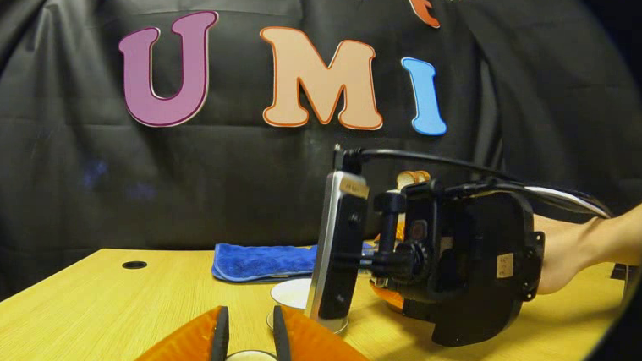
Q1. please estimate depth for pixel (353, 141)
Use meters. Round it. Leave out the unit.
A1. 0.71

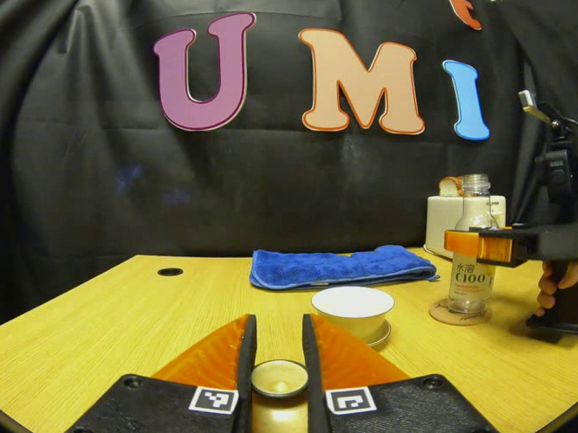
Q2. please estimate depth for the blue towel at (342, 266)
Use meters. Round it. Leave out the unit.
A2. 0.46

